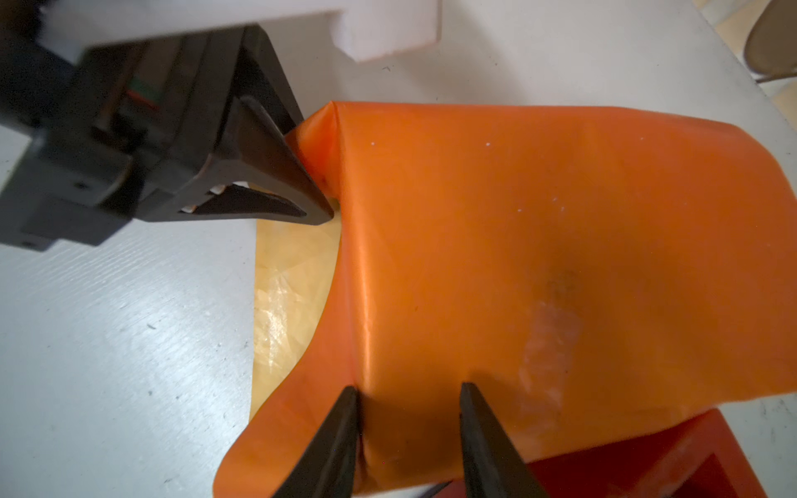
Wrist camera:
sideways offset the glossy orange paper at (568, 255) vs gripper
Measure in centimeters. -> Right 6.6 cm
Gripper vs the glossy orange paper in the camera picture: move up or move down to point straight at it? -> Up
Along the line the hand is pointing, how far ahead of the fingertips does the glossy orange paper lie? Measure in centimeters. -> 3.5 cm
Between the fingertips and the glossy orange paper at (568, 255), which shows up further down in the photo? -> The fingertips
